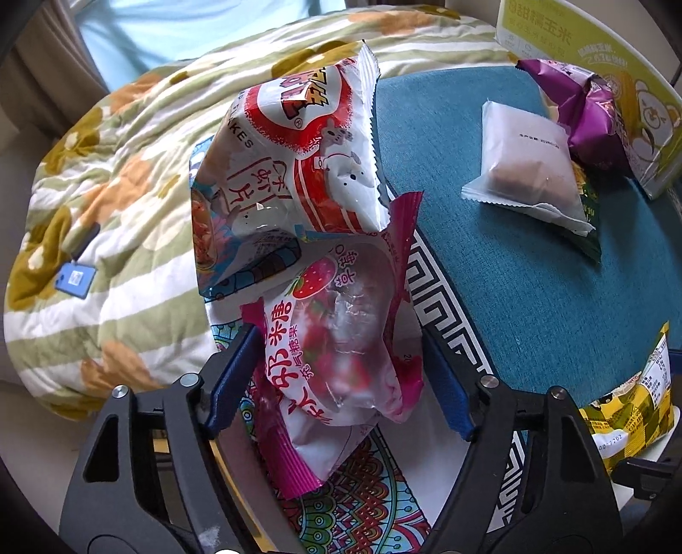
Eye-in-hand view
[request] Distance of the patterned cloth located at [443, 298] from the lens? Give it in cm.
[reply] 13.0 cm
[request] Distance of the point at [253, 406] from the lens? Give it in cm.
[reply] 10.1 cm
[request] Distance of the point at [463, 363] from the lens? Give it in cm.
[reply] 8.0 cm
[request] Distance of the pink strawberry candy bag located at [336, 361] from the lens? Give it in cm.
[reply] 8.2 cm
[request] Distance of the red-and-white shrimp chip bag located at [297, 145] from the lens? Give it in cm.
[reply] 7.9 cm
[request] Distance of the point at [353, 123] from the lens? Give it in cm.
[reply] 7.4 cm
